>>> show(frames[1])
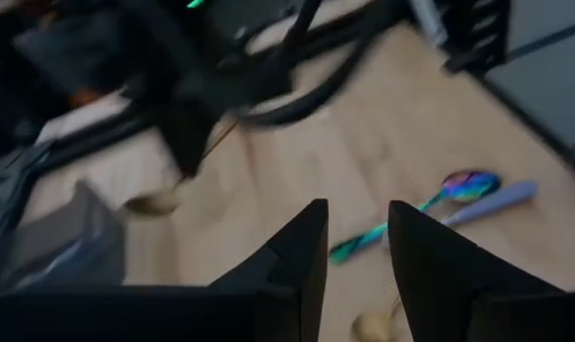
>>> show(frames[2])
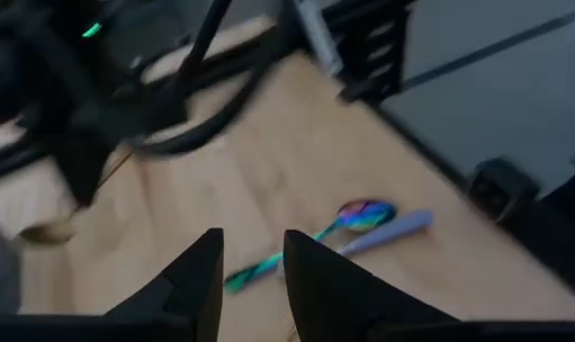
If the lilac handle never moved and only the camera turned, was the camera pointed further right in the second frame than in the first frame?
yes
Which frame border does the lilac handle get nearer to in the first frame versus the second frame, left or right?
right
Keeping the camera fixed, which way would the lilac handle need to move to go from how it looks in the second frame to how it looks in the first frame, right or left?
right
